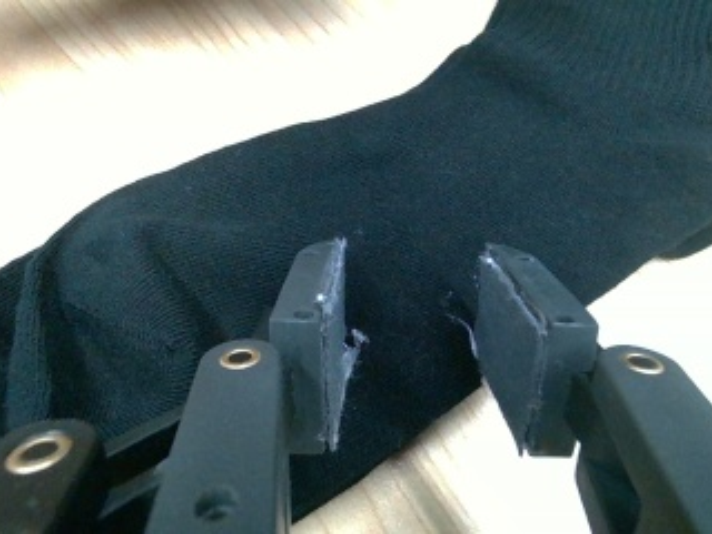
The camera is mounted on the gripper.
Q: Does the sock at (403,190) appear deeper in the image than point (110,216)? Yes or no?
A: yes
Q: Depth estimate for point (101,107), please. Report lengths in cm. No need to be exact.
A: around 15 cm
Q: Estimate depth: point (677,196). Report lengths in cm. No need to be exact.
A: around 13 cm
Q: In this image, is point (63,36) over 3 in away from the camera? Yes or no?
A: yes
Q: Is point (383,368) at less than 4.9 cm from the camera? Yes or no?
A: no
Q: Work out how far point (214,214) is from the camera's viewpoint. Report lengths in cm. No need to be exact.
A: around 11 cm
